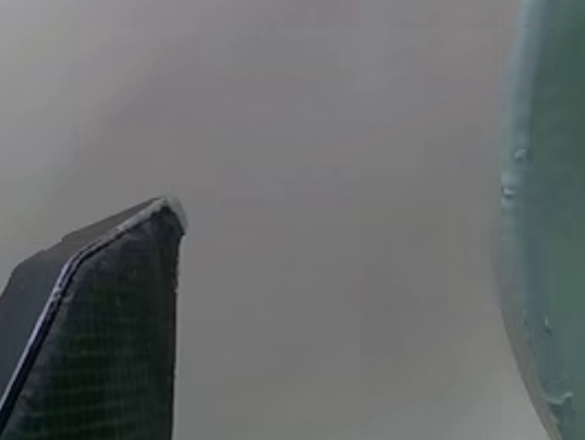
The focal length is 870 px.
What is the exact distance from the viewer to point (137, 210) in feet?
0.32

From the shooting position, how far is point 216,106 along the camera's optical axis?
0.477ft

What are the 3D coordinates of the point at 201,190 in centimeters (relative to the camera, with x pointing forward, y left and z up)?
(14.4, 1.5, 0.5)

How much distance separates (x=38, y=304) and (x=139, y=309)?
1.4cm

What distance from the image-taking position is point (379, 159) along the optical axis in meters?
0.15

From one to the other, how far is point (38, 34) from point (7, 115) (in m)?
0.01

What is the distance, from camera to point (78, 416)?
75mm

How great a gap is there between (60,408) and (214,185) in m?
0.07

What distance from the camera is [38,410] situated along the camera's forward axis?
7.0cm

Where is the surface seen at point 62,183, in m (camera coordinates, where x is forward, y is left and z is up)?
(0.140, 0.036, 0.006)

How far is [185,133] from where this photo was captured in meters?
0.14

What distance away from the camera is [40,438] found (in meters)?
0.07

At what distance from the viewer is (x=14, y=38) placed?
0.14 metres

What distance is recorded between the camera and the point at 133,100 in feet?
0.47

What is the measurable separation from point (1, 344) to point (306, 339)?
75 mm

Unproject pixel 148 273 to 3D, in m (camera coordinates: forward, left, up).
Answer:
(0.093, 0.015, -0.005)
